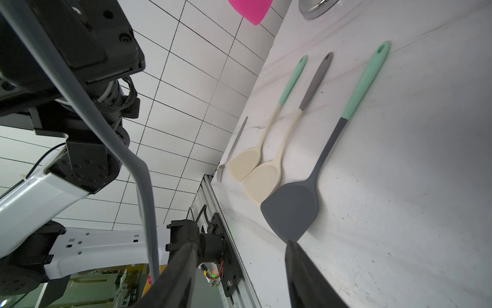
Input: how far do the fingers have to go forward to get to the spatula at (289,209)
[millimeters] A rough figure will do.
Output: 161 millimeters
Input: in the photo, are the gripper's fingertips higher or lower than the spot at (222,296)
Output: higher
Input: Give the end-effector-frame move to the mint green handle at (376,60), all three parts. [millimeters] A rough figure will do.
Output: 204 millimeters to the right, 90 millimeters up, 227 millimeters forward
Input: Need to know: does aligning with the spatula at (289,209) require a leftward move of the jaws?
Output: no
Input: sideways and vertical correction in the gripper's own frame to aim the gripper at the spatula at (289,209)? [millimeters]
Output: 84 millimeters to the right, 121 millimeters down
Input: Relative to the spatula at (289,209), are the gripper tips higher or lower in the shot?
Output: lower
